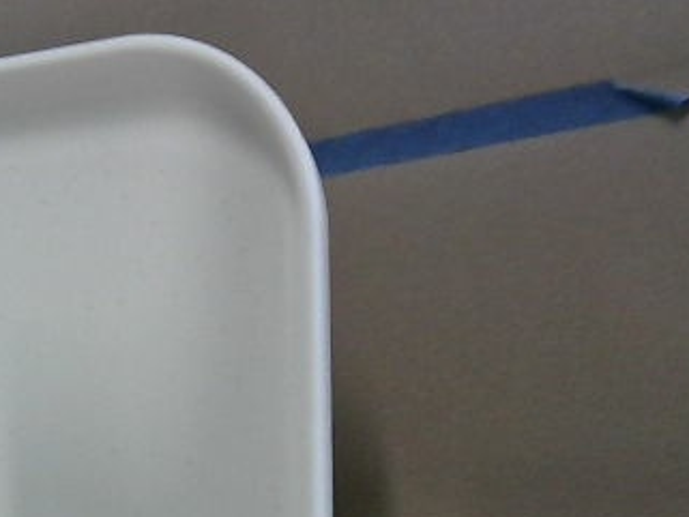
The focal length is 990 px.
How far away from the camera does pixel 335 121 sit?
10.09 inches

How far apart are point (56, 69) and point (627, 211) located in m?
0.13

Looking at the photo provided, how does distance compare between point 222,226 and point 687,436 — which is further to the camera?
point 687,436

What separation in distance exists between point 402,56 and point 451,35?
0.042 ft

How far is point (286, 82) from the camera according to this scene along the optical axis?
261 mm

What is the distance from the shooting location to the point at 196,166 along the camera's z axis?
0.21 metres

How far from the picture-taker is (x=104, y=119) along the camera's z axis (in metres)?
0.21

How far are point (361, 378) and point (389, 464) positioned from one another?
22mm

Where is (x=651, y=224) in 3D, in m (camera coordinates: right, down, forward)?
(0.068, -0.007, 0.230)

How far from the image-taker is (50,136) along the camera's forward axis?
0.21 meters

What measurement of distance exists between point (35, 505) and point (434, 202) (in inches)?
4.62

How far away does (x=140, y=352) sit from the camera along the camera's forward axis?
20.1cm

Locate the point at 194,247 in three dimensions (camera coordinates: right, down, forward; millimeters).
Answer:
(-31, -2, 203)

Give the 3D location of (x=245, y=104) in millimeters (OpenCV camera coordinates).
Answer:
(-20, -31, 200)

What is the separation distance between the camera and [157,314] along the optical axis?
20.1cm

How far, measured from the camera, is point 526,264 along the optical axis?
0.781 feet

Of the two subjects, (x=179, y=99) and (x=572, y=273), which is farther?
(x=572, y=273)

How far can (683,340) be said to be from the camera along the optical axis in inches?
8.89

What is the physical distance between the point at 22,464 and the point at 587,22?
0.16 m
